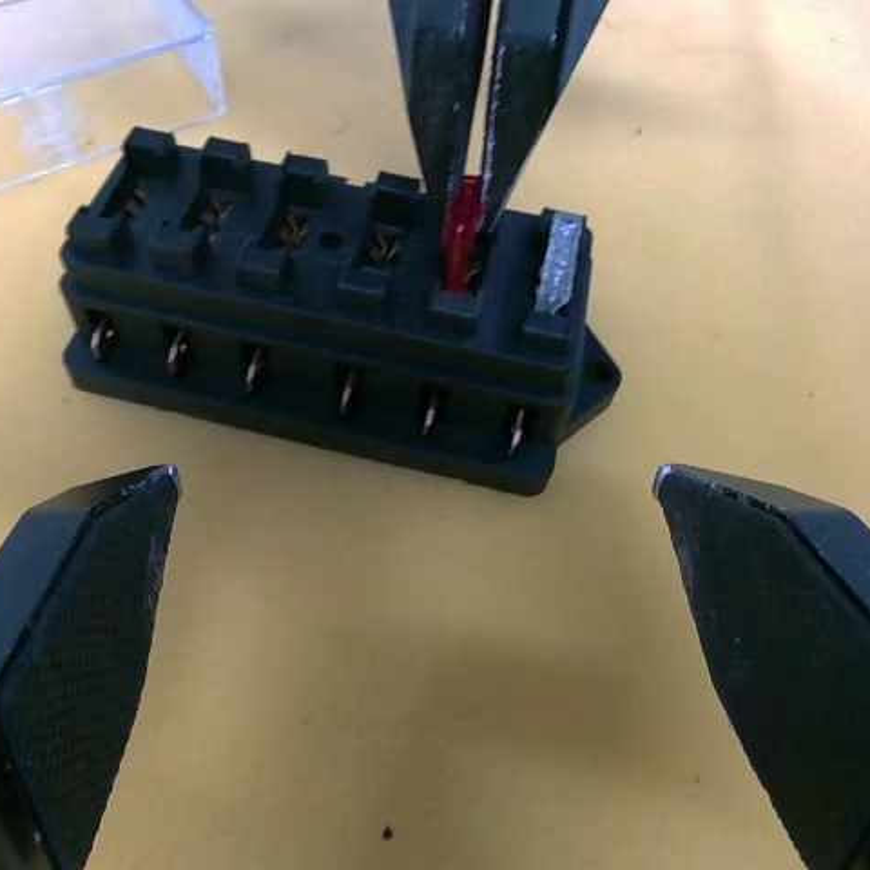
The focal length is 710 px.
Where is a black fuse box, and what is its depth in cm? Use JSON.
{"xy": [314, 309], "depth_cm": 11.7}
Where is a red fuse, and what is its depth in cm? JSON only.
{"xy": [463, 252], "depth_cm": 11.8}
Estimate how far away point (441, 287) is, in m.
0.117
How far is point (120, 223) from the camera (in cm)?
12.2
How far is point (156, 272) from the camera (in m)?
0.120
